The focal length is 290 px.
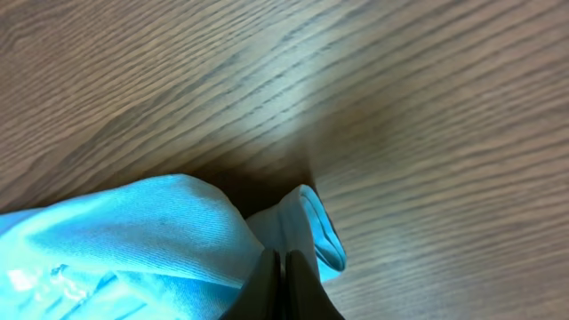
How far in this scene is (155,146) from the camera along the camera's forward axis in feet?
0.742

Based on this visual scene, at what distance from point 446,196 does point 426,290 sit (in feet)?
0.265

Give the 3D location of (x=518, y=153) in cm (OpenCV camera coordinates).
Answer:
(15.9, -0.4, 19.2)

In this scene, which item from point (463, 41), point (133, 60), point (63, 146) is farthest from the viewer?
point (63, 146)

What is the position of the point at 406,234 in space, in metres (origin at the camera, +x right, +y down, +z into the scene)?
(0.095, 0.057, 0.218)

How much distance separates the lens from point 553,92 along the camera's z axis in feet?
0.589

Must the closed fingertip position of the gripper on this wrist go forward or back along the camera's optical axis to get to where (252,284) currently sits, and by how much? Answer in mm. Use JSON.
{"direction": "back", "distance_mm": 27}

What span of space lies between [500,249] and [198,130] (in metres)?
0.242

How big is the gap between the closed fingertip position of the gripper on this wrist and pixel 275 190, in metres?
0.128

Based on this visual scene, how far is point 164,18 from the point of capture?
199 millimetres

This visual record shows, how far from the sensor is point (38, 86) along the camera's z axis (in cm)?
22.6

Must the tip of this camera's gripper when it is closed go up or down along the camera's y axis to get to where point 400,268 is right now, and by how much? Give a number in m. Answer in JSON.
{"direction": "down", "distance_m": 0.052}

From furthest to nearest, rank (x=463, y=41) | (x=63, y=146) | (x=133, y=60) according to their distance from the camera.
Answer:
(x=63, y=146) > (x=133, y=60) > (x=463, y=41)

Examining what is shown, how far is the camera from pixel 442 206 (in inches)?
8.22

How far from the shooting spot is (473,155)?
19.6 cm

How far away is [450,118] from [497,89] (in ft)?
0.106

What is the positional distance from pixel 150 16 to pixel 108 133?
97 millimetres

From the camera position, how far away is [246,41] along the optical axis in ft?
0.643

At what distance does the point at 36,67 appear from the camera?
222mm

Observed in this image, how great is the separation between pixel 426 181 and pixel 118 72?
24.0 cm

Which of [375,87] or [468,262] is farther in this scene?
[468,262]

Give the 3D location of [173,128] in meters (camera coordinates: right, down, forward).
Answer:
(-0.083, -0.023, 0.220)

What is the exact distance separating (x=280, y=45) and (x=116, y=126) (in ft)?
0.467

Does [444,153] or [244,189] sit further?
[244,189]

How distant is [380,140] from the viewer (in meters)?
0.202

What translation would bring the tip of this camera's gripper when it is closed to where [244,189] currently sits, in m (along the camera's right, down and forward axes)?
(-0.029, -0.011, 0.131)

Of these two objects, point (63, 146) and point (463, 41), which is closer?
point (463, 41)
